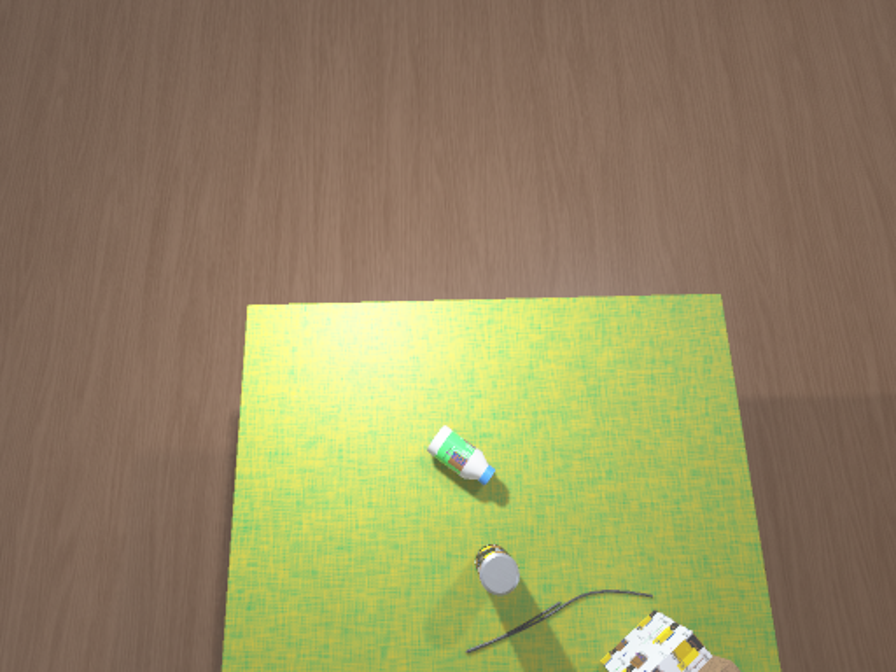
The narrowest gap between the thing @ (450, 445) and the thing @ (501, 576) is 8.8 centimeters.
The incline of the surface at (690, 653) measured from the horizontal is 0 deg.
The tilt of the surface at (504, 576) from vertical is 89 deg.
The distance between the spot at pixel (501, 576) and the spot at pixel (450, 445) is 20.7 centimeters.
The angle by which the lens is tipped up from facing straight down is 15 deg.
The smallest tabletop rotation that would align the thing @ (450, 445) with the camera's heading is 54 deg.
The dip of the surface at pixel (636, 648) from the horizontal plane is 90 deg.
